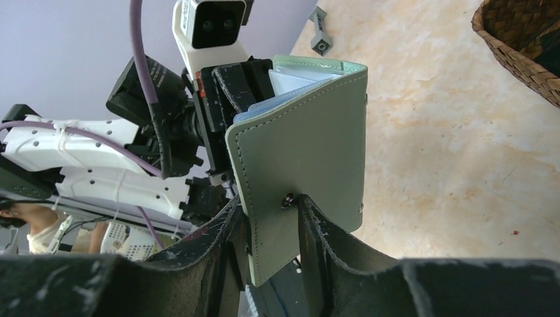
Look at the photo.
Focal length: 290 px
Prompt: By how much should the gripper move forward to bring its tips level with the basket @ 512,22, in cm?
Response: 17.3 cm

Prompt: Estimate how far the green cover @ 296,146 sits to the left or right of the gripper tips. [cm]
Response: 1.1 cm to the right

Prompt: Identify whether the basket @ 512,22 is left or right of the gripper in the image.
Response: Right

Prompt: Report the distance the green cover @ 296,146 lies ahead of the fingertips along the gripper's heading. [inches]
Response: 0.3 in

